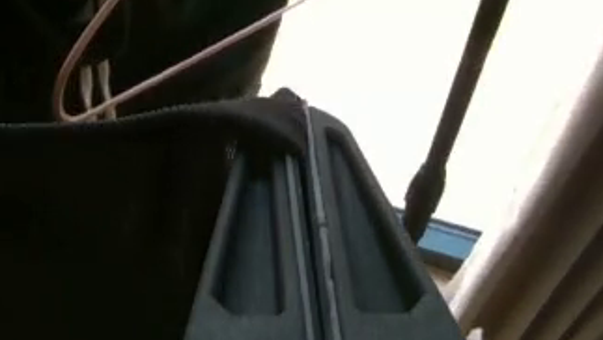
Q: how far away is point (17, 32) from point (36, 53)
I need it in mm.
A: I get 22 mm.
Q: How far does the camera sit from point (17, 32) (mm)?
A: That's 462 mm.
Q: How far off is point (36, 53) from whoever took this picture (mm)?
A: 477 mm, roughly.
